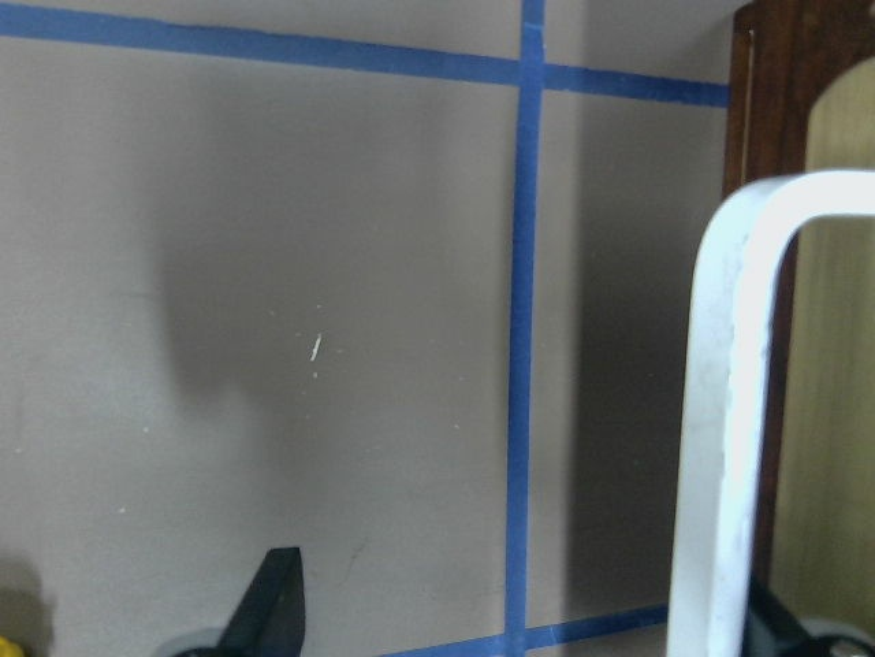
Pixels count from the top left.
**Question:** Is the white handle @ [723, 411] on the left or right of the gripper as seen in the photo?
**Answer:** Right

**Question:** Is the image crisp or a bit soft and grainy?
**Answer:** A bit soft and grainy

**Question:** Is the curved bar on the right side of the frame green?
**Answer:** No, it's white

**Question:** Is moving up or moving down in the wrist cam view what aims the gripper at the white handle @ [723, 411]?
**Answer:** Up

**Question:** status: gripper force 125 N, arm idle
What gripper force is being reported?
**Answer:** 125 N

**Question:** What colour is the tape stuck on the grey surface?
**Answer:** The tape is blue.

